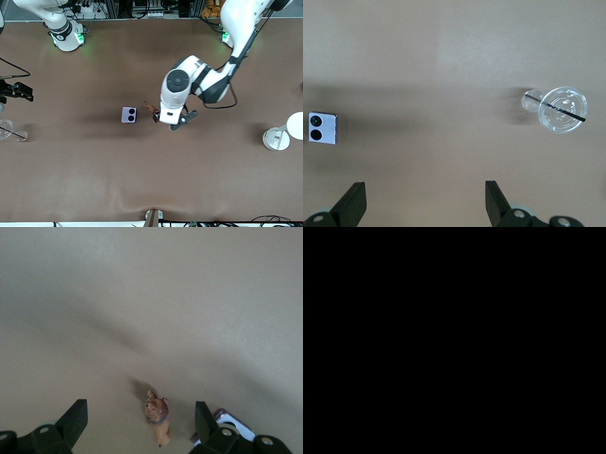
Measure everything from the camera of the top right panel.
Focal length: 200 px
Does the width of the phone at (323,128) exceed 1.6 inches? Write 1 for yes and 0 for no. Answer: 1
